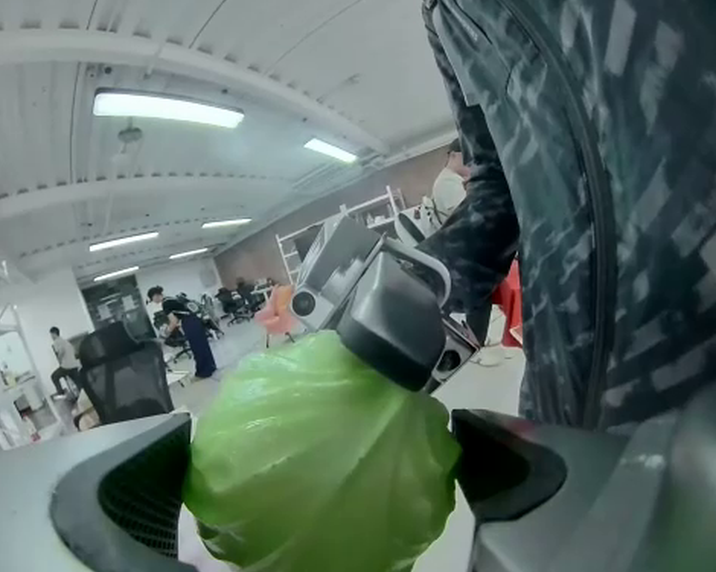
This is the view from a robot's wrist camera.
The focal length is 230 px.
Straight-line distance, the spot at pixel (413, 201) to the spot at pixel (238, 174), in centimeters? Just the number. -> 314.0
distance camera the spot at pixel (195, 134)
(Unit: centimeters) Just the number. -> 192.2
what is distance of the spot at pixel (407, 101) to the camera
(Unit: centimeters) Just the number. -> 275.0
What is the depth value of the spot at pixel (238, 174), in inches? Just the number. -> 131.6
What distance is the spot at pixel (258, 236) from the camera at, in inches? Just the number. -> 210.5
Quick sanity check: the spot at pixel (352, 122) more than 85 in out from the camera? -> Yes.
